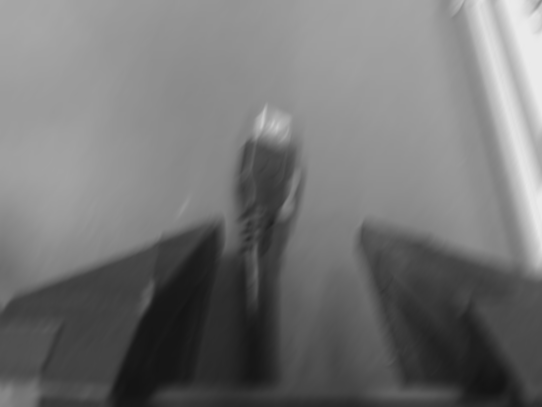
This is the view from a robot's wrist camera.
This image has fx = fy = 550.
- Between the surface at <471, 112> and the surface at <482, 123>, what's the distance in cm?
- 0.6 cm
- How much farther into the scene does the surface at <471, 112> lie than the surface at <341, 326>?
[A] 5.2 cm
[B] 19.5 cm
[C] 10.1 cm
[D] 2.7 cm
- [A]
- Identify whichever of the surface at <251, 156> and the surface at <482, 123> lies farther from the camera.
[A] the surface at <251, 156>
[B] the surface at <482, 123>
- [B]
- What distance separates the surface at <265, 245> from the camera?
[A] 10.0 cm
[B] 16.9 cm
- [B]
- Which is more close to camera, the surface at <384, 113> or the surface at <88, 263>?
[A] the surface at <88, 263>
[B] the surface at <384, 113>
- [A]
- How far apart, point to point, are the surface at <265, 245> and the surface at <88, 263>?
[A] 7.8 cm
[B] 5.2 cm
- [B]
